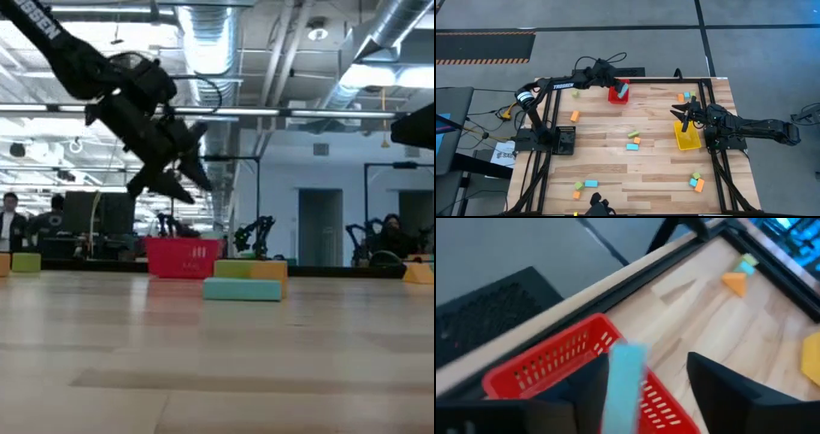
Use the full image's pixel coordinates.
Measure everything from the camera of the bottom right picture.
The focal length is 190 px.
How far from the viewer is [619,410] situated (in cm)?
16.3

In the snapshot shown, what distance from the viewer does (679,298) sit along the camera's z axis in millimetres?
317

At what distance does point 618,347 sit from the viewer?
0.537 feet

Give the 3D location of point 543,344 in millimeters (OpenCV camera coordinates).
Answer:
(-72, 14, 161)

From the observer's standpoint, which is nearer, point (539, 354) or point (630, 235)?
point (539, 354)

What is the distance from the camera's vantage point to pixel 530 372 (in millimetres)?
172

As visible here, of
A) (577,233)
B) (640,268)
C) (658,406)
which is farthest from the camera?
(577,233)

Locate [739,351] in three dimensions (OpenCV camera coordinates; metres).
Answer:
(0.177, 0.038, 0.311)

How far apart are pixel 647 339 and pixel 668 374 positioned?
2.15 inches

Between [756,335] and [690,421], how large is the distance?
0.249 m

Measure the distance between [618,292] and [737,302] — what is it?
24.0cm

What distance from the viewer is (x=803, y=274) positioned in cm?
47.9

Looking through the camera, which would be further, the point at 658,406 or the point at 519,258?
the point at 519,258

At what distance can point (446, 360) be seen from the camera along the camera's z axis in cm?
41.6

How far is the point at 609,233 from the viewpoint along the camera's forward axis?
1.405m

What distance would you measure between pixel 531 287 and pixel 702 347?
49.1 cm

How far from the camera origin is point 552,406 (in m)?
0.046
